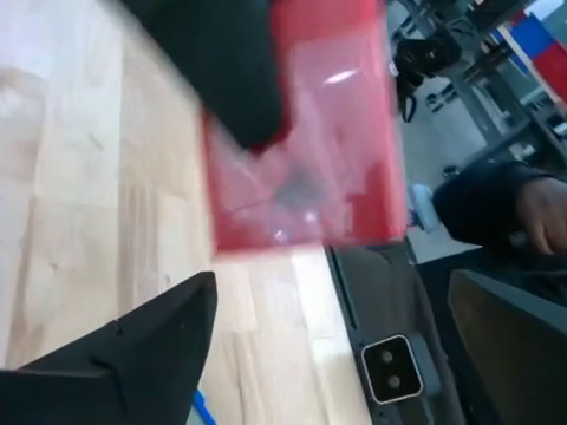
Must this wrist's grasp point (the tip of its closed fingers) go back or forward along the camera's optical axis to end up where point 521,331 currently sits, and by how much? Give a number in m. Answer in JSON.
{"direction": "back", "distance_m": 0.034}

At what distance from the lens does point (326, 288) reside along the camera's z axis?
32.6 centimetres

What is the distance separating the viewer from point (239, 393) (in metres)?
0.230

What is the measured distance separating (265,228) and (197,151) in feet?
0.786

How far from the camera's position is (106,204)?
0.793 ft

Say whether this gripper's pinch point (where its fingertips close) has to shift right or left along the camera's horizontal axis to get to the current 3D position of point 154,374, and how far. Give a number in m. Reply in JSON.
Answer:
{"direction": "left", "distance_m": 0.038}

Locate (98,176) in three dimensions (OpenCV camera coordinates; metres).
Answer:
(-0.119, -0.023, 0.249)

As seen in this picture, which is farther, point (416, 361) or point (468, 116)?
point (468, 116)

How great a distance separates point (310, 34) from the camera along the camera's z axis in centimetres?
8.5

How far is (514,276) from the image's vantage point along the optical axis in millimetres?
565

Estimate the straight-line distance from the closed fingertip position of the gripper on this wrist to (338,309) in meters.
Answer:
0.222

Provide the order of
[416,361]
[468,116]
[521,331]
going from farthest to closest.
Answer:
1. [468,116]
2. [416,361]
3. [521,331]

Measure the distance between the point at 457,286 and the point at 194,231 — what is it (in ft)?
0.668

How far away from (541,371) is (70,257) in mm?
218

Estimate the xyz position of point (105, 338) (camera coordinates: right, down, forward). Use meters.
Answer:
(-0.032, 0.022, 0.068)

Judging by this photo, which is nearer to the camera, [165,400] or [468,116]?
[165,400]

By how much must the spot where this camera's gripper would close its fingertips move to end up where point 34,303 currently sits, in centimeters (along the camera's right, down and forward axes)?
(-13.6, 2.5, 8.1)

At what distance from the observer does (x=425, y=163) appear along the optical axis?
2.967 meters

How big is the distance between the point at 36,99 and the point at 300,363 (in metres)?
0.248

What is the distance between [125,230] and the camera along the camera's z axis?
24.0 cm

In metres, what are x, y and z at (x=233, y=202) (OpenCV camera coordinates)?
(-0.012, -0.002, 0.095)

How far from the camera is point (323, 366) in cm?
27.9

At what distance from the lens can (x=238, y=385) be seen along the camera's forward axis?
23.2 centimetres

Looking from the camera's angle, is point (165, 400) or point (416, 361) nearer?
point (165, 400)

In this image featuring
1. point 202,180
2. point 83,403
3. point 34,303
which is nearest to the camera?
point 83,403

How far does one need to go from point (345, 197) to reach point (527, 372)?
2.00 inches

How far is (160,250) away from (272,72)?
7.64 inches
